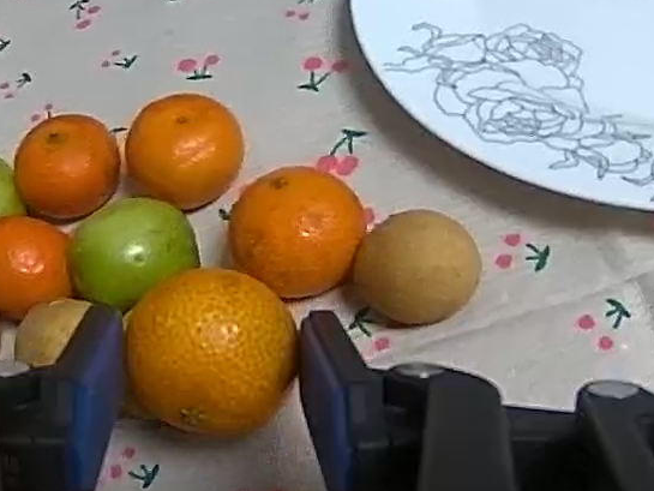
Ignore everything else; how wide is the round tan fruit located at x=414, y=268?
2.7 centimeters.

